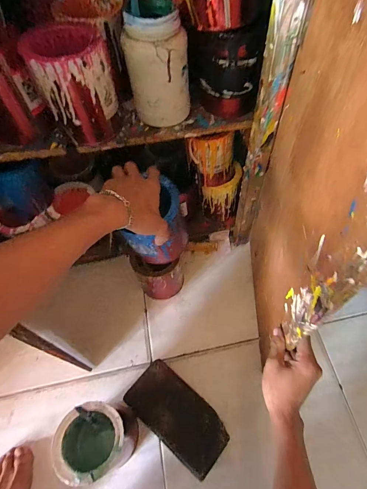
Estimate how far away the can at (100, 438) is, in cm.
51.8
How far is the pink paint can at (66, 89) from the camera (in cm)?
45.2
